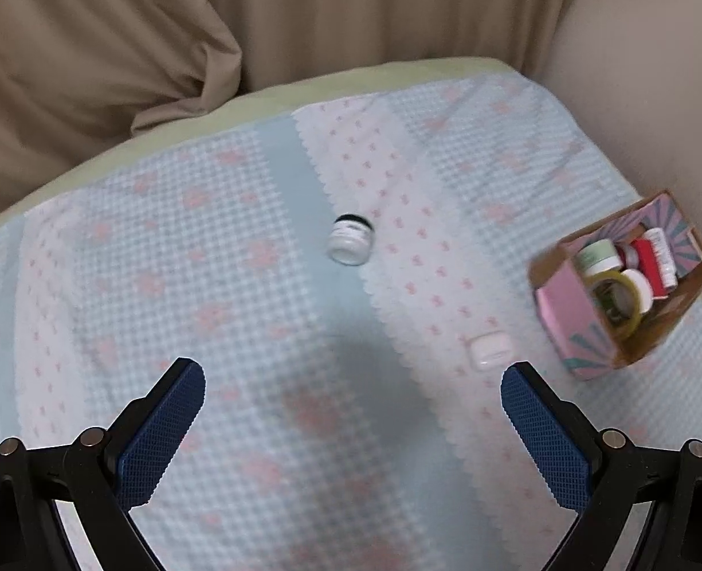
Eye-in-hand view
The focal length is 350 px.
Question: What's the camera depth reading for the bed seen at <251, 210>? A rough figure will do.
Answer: 495mm.

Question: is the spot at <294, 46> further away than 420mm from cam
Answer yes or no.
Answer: Yes.

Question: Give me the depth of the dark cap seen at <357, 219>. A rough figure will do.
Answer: 463mm.

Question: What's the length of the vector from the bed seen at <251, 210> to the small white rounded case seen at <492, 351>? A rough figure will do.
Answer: 379mm.

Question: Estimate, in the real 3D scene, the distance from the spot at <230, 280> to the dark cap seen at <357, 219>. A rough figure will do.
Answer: 187mm.

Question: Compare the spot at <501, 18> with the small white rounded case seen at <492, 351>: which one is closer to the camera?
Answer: The small white rounded case seen at <492, 351>.

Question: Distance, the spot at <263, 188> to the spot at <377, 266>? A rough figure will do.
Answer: 214mm.

